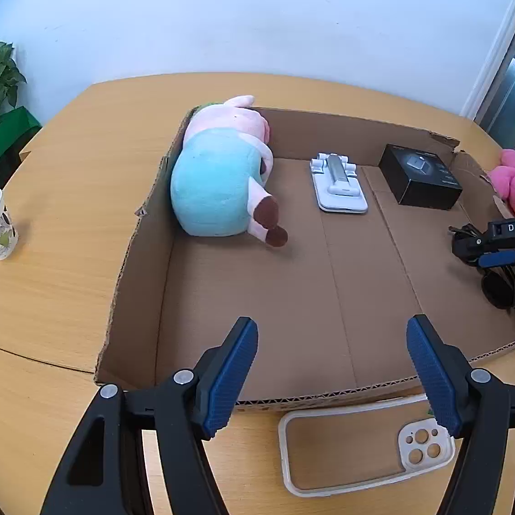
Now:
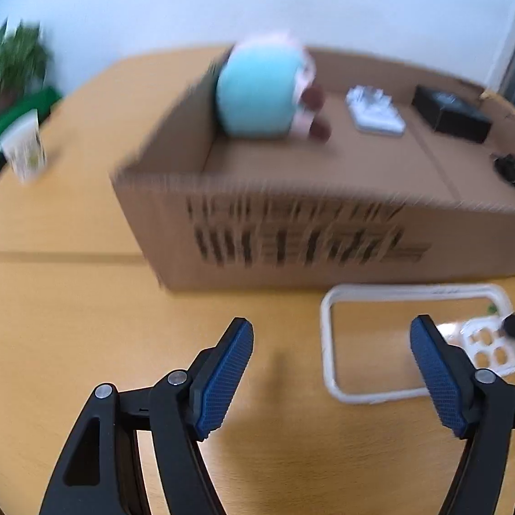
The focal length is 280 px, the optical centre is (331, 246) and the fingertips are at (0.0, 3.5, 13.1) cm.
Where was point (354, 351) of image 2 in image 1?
[308, 458]
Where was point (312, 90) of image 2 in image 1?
[266, 199]
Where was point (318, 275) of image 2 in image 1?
[275, 406]
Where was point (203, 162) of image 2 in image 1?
[164, 271]
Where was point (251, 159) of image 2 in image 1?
[209, 265]
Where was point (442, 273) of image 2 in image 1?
[385, 392]
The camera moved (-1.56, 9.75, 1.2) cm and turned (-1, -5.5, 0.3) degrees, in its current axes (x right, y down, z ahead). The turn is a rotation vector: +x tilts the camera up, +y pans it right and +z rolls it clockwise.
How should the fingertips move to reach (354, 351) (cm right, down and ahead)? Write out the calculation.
In image 1: (308, 458)
Lens distortion: too large to triangulate
Depth by eye ~ 16.2 cm
Right of the camera ~ 1.4 cm
Down from the camera ~ 6.4 cm
From the fingertips = (right, down, depth) - fingertips = (1.4, 6.4, 16.2) - (0.0, 3.5, 13.1) = (1.4, 2.9, 3.1) cm
Would the fingertips close on that exact spot? no
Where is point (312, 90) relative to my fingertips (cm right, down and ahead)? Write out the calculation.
In image 1: (266, 199)
Lens distortion: too large to triangulate
Depth by eye ~ 21.4 cm
Right of the camera ~ -1.7 cm
Down from the camera ~ -13.4 cm
From the fingertips = (right, down, depth) - fingertips = (-1.7, -13.4, 21.4) - (0.0, 3.5, 13.1) = (-1.7, -16.9, 8.3) cm
Would the fingertips close on that exact spot? no
